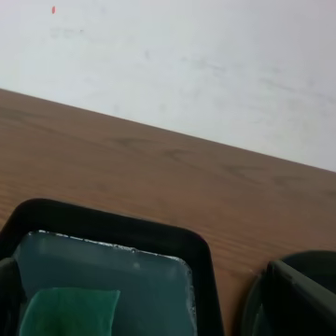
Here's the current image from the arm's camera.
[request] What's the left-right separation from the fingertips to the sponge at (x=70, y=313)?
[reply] From here, 5.2 centimeters left.
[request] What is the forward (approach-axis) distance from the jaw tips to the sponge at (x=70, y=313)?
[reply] 8.0 centimeters or so.
